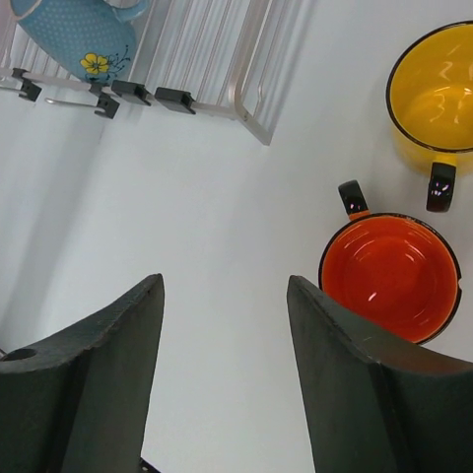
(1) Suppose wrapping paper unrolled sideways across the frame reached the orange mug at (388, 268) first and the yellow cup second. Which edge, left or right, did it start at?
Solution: left
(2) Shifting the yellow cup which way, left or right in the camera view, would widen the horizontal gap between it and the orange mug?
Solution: right
